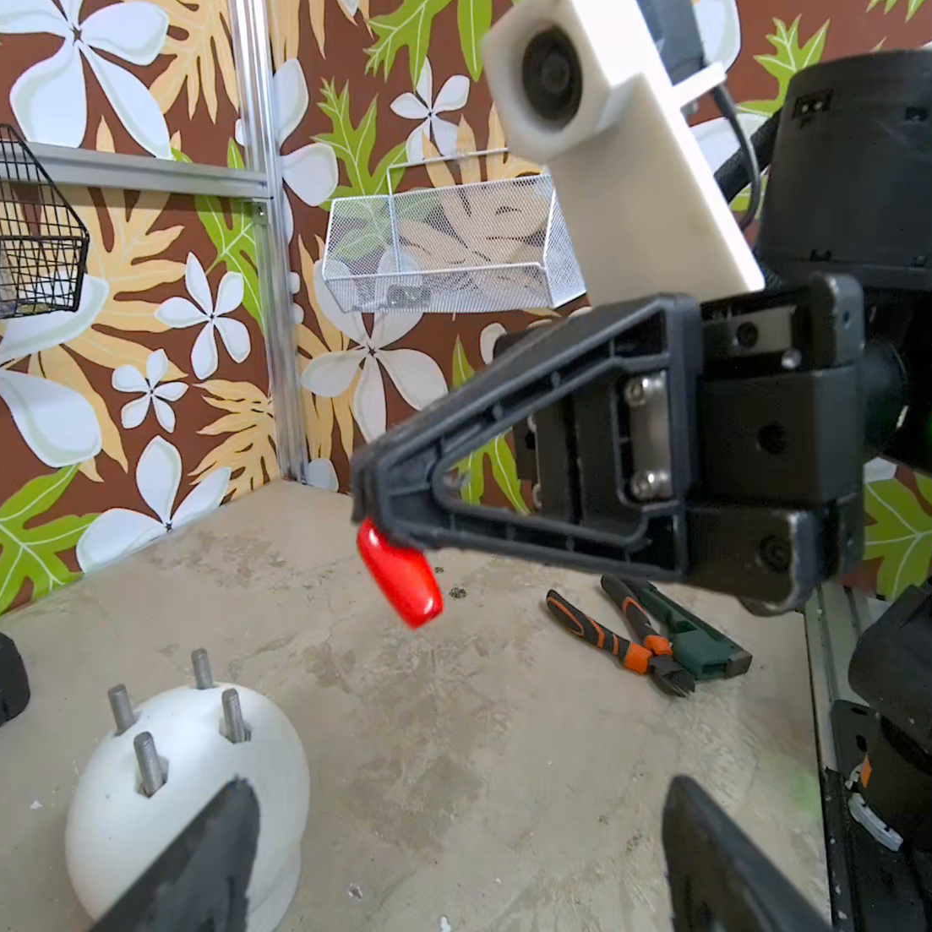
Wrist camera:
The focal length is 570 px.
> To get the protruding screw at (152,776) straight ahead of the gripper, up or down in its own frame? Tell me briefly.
Move the gripper down.
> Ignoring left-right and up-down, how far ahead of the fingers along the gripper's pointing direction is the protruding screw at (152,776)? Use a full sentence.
Along the tool axis, the protruding screw at (152,776) sits beyond the tool tip by 115 millimetres.
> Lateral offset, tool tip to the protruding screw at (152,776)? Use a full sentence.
Seen from the wrist camera, the protruding screw at (152,776) is offset from the fingertips by 143 millimetres left.
